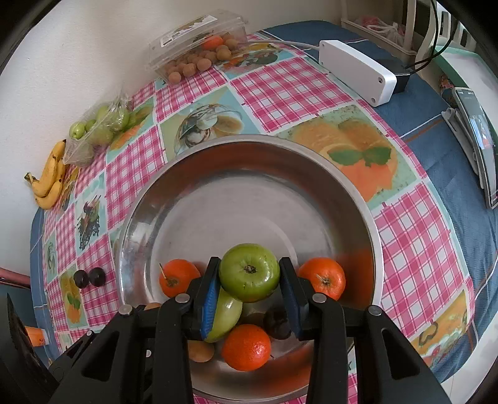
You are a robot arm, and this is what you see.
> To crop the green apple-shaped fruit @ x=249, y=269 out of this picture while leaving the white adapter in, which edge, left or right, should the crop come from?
left
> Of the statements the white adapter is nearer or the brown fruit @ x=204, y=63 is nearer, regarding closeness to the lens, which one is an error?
the brown fruit is nearer
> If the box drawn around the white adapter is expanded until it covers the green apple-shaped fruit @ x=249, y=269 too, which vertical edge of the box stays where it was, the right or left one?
right
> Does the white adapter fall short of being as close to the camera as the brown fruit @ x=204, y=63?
no
